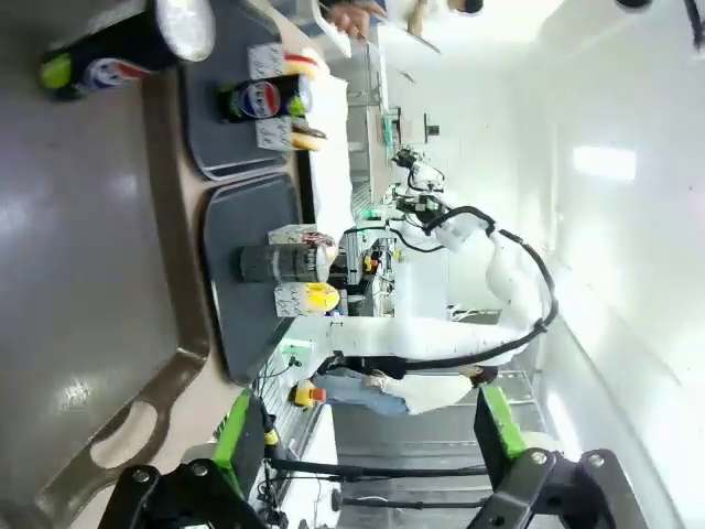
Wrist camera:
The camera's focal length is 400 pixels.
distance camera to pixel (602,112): 7.1 ft
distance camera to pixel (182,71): 1.2 ft
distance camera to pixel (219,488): 0.3 ft
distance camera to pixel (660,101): 5.1 ft
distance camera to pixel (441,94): 11.5 ft
